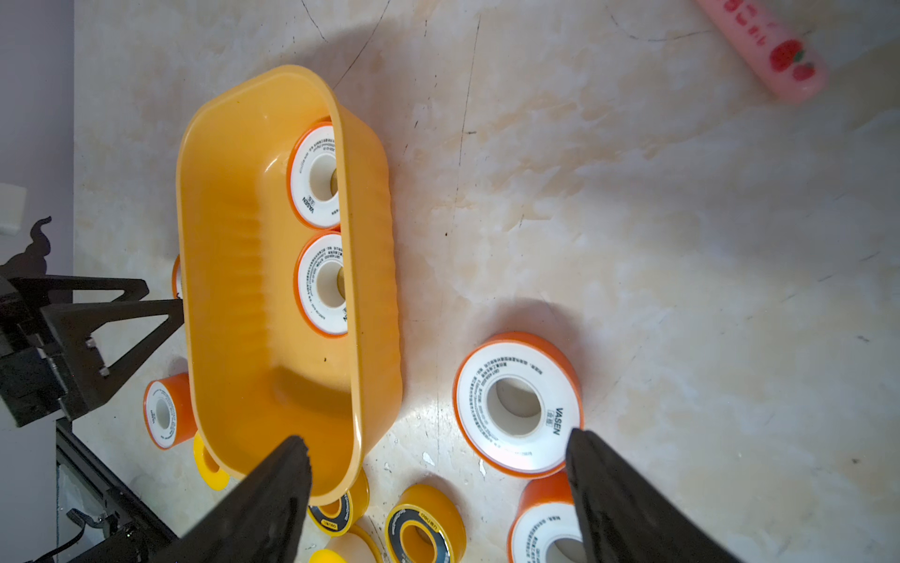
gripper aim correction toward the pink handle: 14 cm to the right, 11 cm up
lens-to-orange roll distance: 20 cm
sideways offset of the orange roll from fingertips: 5 cm to the right
